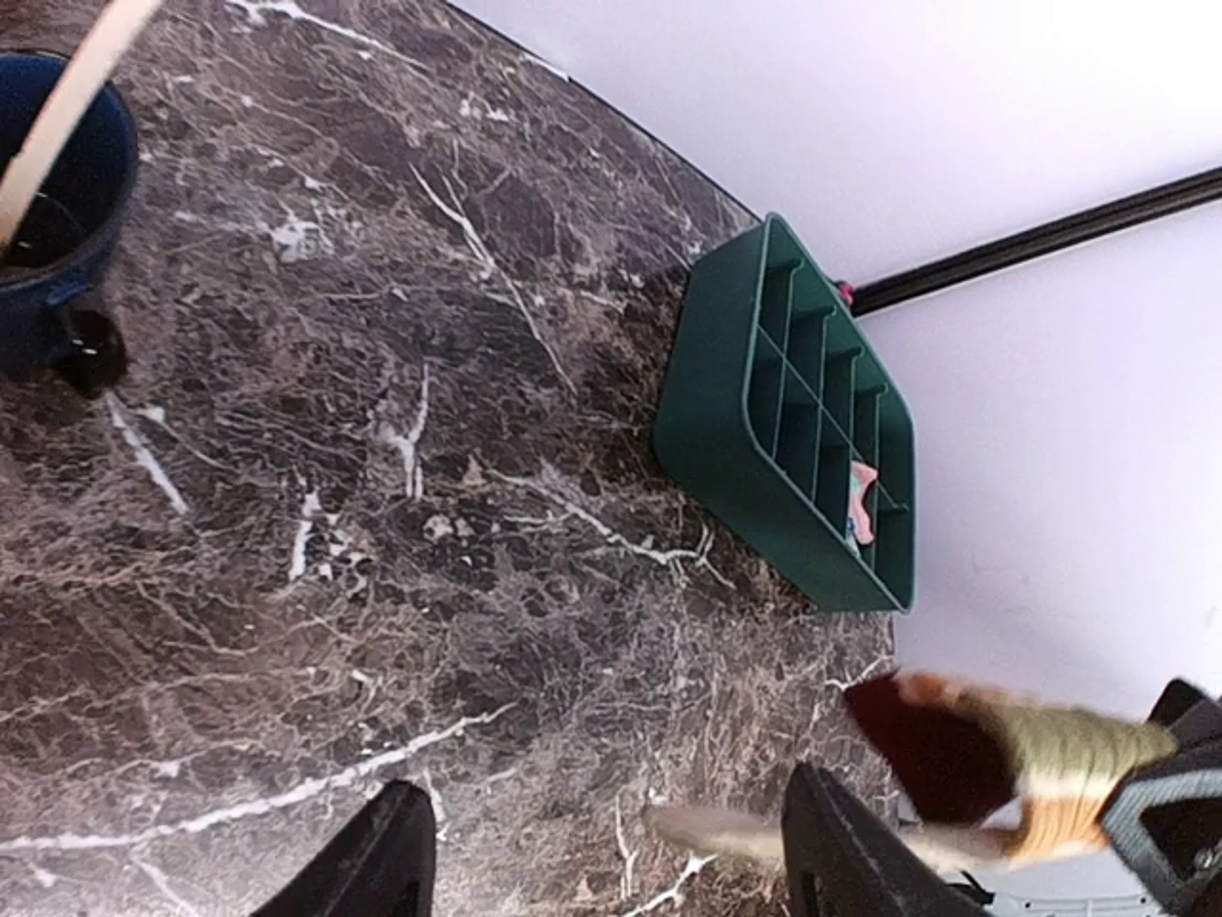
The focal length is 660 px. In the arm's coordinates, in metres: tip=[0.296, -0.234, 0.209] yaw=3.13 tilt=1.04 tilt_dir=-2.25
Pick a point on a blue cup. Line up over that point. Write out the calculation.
Blue cup: pixel (48, 211)
Going straight down, the gripper lands at: (239, 709)
Offset right in the picture: about -0.123 m
Offset up in the picture: about 0.178 m
Picture right, in the arm's axes = (cos(yaw), sin(yaw)) = (cos(3.13), sin(3.13)) = (-1.000, 0.012)
Picture up, in the arm's axes = (-sin(yaw), cos(yaw)) = (-0.012, -1.000)
Move = offset right * picture right + offset up * picture up = -0.123 * (-1.000, 0.012) + 0.178 * (-0.012, -1.000) = (0.121, -0.179) m
Target = tip + move = (0.296, -0.234) + (0.121, -0.179) = (0.417, -0.413) m
Length of the move = sqrt(0.121^2 + (-0.179)^2) = 0.216 m
Lined up before the move (within 0.02 m)? 0.216 >= 0.02, so no
